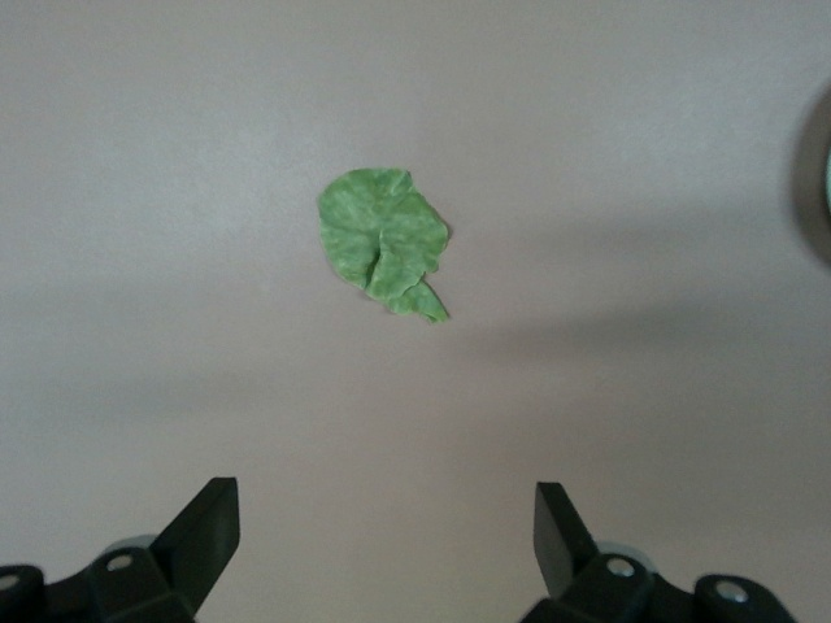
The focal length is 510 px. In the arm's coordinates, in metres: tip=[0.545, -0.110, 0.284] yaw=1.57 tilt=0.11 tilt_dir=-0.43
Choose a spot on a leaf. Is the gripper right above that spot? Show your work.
Leaf: pixel (382, 232)
Where the gripper would land: (422, 326)
Gap right in the picture ≈ -0.031 m
Gap up in the picture ≈ 0.083 m
Picture right, in the arm's axes = (cos(yaw), sin(yaw)) = (cos(1.57), sin(1.57)) = (0.001, 1.000)
Picture up, in the arm's axes = (-sin(yaw), cos(yaw)) = (-1.000, 0.001)
Move = gap right · picture right + gap up · picture up = -0.031 · (0.001, 1.000) + 0.083 · (-1.000, 0.001) = (-0.083, -0.031) m
Goal = tip + move = (0.545, -0.110) + (-0.083, -0.031) = (0.462, -0.141) m
Distance to move = √((-0.083)² + (-0.031)²) = 0.089 m
Lined up (within 0.02 m)? 0.089 ≥ 0.02, so no
